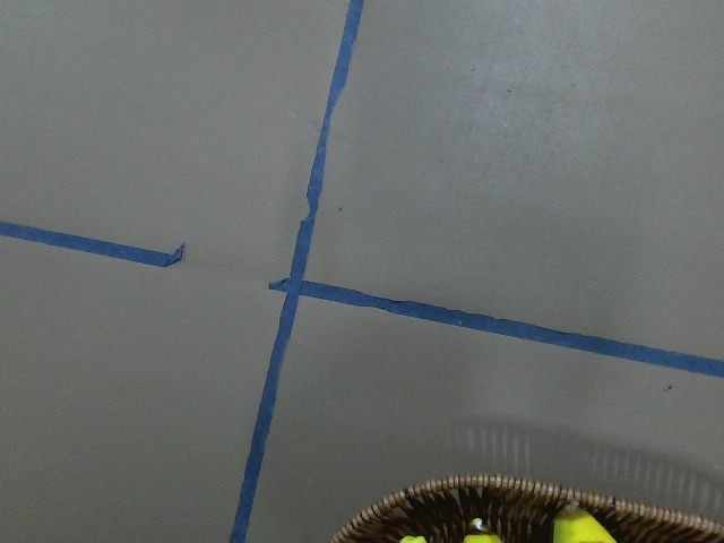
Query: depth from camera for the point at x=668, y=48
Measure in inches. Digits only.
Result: 13.4
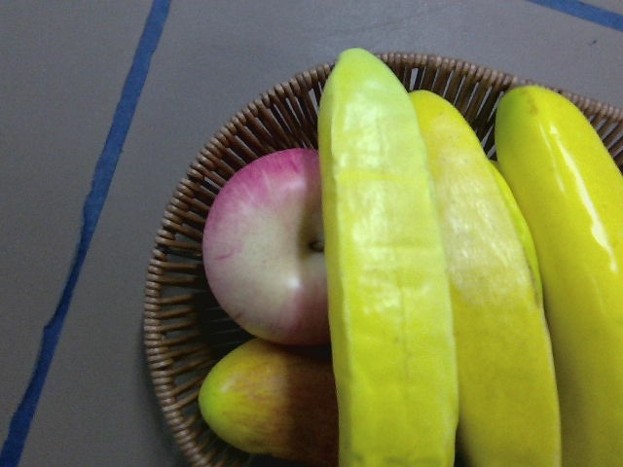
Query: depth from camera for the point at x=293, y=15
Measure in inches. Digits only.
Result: 9.9
